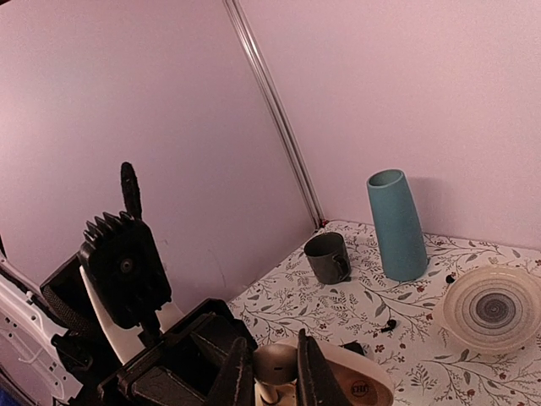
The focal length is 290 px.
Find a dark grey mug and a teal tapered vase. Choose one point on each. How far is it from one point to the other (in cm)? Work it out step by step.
Dark grey mug: at (327, 271), depth ≈ 59.4 cm
Teal tapered vase: at (399, 233), depth ≈ 48.1 cm
Offset across the image ≈ 14.3 cm
Depth offset = 59.4 − 48.1 = 11.3 cm
Straight-line distance = √(offset across the image² + depth offset²) = √(14.3² + 11.3²) = 18.2 cm
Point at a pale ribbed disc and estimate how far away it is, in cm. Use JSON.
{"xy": [493, 304], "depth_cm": 36.0}
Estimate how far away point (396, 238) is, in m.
0.488
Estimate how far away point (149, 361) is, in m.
0.128
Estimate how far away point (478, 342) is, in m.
0.319
